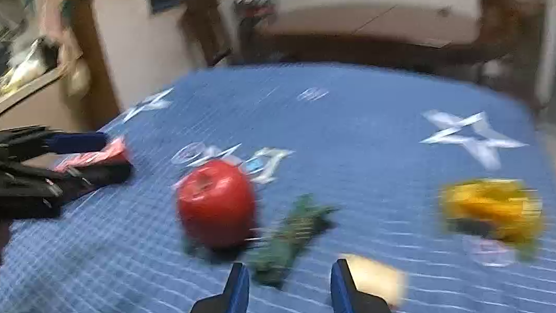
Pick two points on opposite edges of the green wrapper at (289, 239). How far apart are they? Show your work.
True span ≈ 8.7 cm
Edges: (255, 281), (319, 204)
Span in the image = √((319 - 255)² + (281 - 204)²) = 100 px
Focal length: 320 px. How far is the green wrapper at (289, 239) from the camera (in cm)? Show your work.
Distance from the camera = focal length · true span / span in the image = 320 · 8.7 / 100 = 27.8 cm
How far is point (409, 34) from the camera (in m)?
0.885
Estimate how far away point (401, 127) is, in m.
0.422
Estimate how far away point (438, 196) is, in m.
0.307
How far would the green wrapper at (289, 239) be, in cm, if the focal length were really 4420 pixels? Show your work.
Distance from the camera = focal length · true span / span in the image = 4420 · 8.7 / 100 = 384.5 cm
